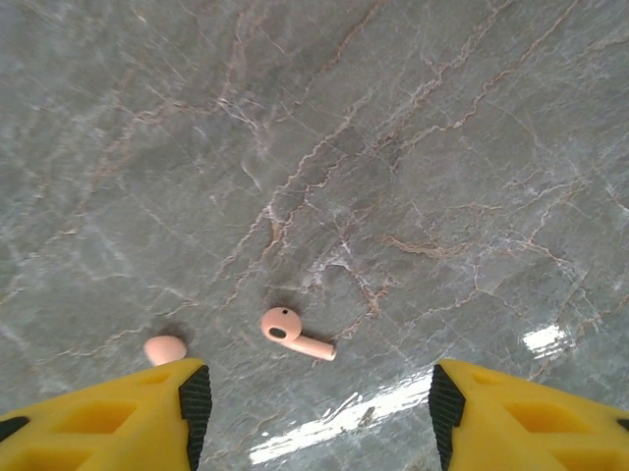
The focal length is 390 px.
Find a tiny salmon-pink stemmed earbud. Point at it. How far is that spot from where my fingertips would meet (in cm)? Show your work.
Where the fingertips would meet: pixel (319, 376), depth ≈ 9.3 cm
Tiny salmon-pink stemmed earbud: pixel (280, 321), depth ≈ 14.5 cm
Ahead = object depth - fingertip depth = 14.5 - 9.3 = 5.2 cm
Right of the fingertips ≈ -1.5 cm
Down from the fingertips ≈ -0.2 cm
Distance = √(ahead² + right² + down²) = √(5.2² + (-1.5)² + (-0.2)²) = 5.4 cm
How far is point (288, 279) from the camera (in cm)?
15.4
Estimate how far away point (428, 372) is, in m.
0.155
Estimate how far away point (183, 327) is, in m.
0.164
